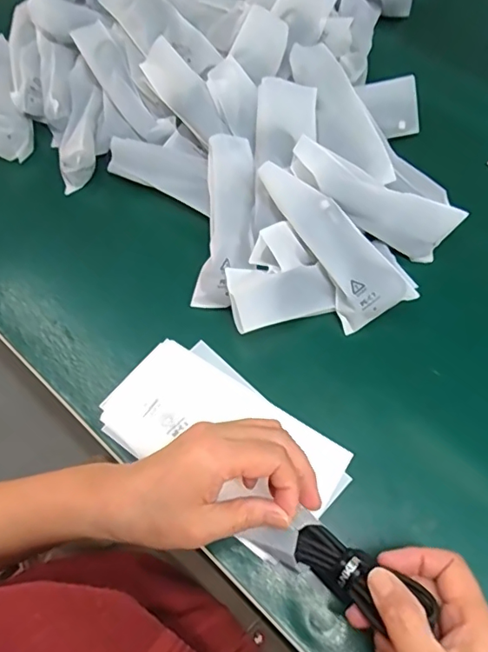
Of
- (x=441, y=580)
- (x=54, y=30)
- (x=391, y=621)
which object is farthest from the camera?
(x=54, y=30)

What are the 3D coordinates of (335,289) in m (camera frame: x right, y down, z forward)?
(0.075, -0.030, 0.420)

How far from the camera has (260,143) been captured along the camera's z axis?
1.491 feet

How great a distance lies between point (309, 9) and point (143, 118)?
191mm

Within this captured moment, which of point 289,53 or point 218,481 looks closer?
point 218,481

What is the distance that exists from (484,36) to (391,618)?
598 millimetres

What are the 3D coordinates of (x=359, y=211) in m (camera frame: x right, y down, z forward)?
(0.096, -0.095, 0.423)

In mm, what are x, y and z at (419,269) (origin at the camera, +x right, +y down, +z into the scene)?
(156, -51, 454)

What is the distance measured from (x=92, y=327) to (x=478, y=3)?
1.876ft

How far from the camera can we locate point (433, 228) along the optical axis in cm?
43.5

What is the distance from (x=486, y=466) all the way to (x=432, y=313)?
0.13 m

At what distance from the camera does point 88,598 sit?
0.23 m

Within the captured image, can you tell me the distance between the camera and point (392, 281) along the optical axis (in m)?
0.41

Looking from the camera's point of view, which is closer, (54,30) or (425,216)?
(425,216)

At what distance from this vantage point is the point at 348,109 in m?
0.46

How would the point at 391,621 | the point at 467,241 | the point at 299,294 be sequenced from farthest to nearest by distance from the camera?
the point at 467,241 > the point at 299,294 > the point at 391,621

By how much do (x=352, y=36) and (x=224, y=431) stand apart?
437 mm

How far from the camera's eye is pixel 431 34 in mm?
574

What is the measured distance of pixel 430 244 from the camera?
0.44 m

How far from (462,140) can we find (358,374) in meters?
0.27

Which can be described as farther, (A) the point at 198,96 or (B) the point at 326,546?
(A) the point at 198,96

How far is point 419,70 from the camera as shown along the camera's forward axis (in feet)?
1.78

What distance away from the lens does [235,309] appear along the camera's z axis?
40.3 cm
